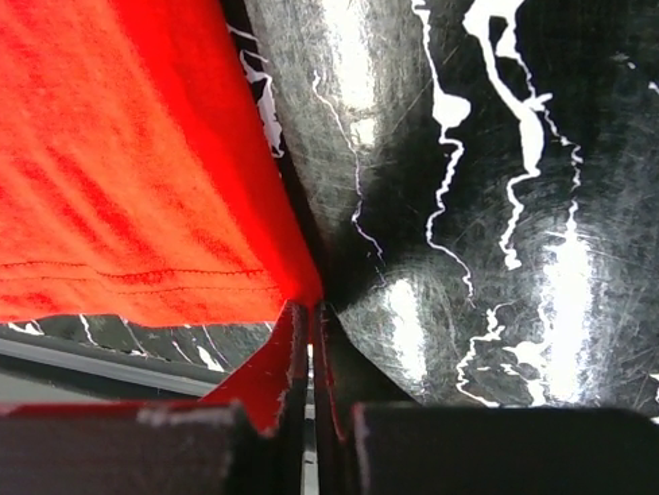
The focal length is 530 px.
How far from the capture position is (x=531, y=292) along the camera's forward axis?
0.400ft

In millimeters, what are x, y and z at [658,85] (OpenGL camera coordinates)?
(53, 26, -85)

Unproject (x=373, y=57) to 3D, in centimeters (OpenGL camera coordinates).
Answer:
(0.8, 3.6, -9.9)

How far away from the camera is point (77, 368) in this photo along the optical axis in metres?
0.258

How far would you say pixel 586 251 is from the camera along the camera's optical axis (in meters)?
0.110

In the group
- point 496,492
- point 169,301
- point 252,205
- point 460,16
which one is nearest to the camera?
point 496,492

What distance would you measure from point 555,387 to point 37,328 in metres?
0.213

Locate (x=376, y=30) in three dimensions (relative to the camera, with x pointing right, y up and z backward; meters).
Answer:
(0.009, 0.039, -0.095)

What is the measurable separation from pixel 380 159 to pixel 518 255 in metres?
0.037

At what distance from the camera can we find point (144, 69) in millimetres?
107

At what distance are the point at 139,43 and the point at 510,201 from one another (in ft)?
0.266

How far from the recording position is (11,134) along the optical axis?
13.7 cm

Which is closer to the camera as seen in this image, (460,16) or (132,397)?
(460,16)

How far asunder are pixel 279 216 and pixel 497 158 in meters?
0.052

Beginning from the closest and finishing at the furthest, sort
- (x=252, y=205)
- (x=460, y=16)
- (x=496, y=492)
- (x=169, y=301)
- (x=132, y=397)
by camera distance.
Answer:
1. (x=496, y=492)
2. (x=460, y=16)
3. (x=252, y=205)
4. (x=169, y=301)
5. (x=132, y=397)

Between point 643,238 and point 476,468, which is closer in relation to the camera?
point 476,468

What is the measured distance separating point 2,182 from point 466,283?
13.4cm

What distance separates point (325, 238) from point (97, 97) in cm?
6.3

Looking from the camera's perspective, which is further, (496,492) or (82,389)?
(82,389)

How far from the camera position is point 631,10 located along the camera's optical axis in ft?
0.262

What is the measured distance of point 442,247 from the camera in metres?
0.123

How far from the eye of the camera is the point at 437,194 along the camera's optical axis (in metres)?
0.114

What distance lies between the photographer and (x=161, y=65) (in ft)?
0.347
